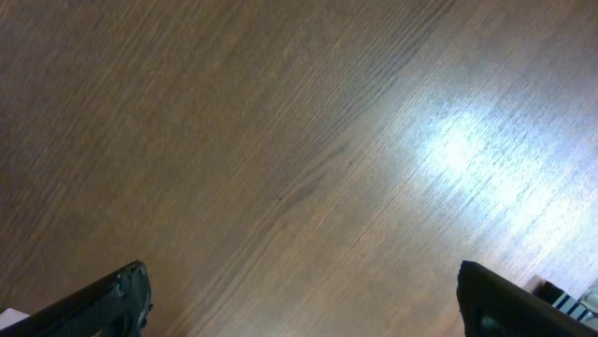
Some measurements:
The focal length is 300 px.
**What is the distance between point 465,276 and point 456,18, measured point to point?
Options: 0.386 m | 0.191 m | 0.134 m | 0.271 m**
0.271 m

**how far away is point 465,276 from the camera in this shot
Options: 0.054 m | 0.090 m**
0.090 m

**What's the depth of point 249,158 in this frame?
Options: 0.406 m | 0.594 m | 0.278 m**
0.278 m

**What distance separates point 27,291 from the camera?
Options: 0.886 m | 0.275 m | 0.153 m | 0.493 m**
0.275 m

**Please report the distance between the lens and point 234,305.
Options: 0.311 m | 0.456 m**
0.311 m

